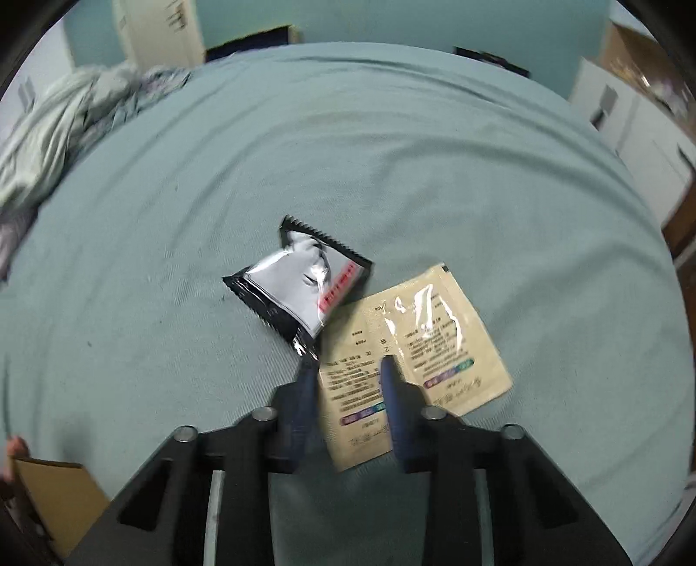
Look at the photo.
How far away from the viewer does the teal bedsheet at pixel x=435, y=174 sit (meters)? 0.163
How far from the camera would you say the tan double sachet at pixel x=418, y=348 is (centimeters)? 10.8
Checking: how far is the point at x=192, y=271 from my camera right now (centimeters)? 13.3
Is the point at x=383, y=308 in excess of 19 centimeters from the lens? no
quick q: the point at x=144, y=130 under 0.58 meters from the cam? yes
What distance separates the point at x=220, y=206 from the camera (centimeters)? 15.5
